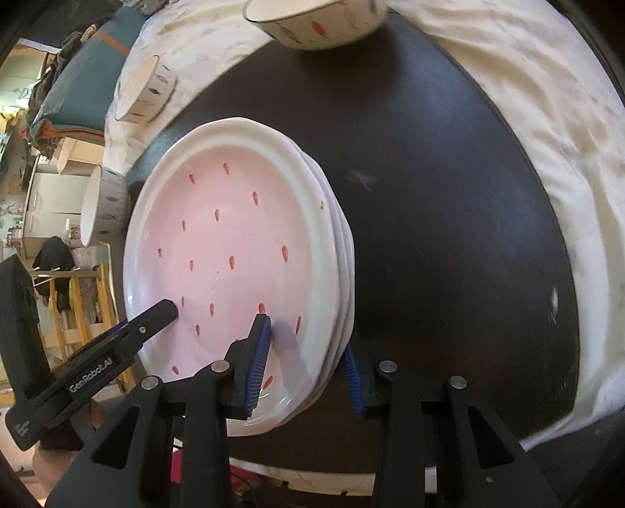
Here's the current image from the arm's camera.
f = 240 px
* **camera depth of the surface at (367, 88) (cm):** 13
* **shallower of the surface at (206, 133) and the surface at (143, 246):** surface at (206, 133)
* **the surface at (318, 433) to the surface at (454, 246) depth separation (cm):** 3
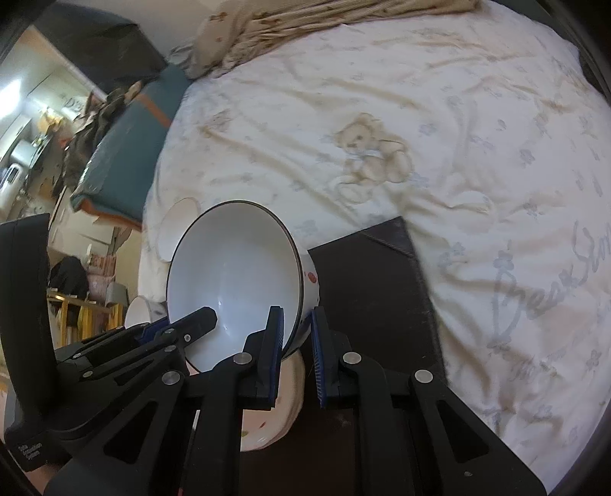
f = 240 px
* **camera depth of the surface at (420, 83) (cm):** 25
* **shallower of the surface at (489, 219) and the surface at (190, 189):** surface at (489, 219)
* **the surface at (165, 202) to the surface at (373, 171) depth separation (cm):** 21
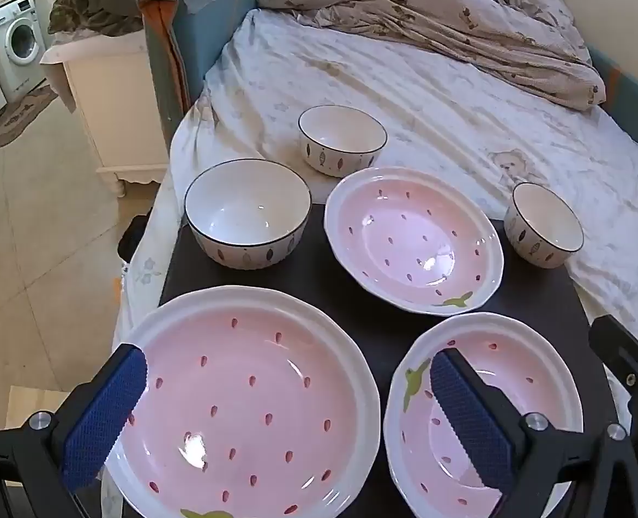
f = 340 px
* **camera depth of the surface at (555, 404) (cm):** 23
* **shallower of the surface at (89, 58) and the surface at (162, 147):** surface at (89, 58)
* **the surface at (37, 262) to the surface at (125, 285) depth separation (cm):** 49
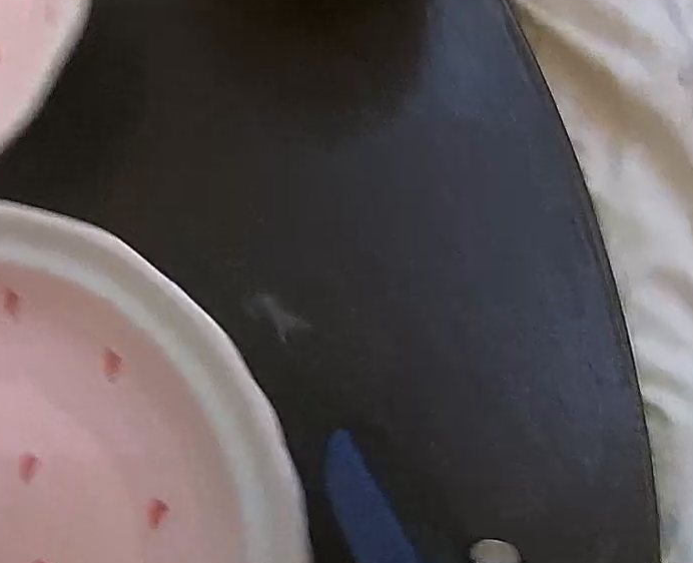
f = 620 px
* **camera depth of the surface at (378, 523) (cm):** 9
